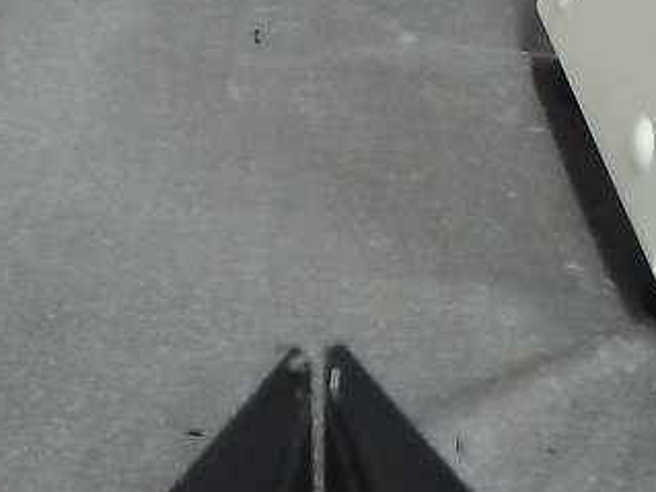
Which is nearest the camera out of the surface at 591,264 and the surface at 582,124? The surface at 591,264 is closer to the camera.
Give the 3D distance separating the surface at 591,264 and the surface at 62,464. Straight line: 18.9 cm.
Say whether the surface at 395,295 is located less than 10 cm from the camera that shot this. No.
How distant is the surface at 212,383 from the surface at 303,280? Approximately 5.3 cm.
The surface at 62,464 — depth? 24.8 cm or so.
